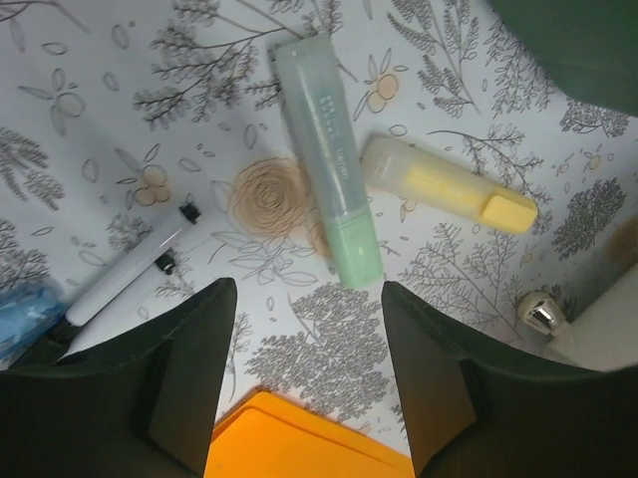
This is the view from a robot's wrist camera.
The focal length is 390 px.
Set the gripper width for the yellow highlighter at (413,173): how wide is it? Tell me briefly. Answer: It measures about 2.4 centimetres.
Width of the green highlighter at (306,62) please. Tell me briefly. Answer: Best guess: 2.3 centimetres.
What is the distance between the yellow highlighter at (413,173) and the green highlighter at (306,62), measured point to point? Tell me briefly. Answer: Close to 7.1 centimetres.
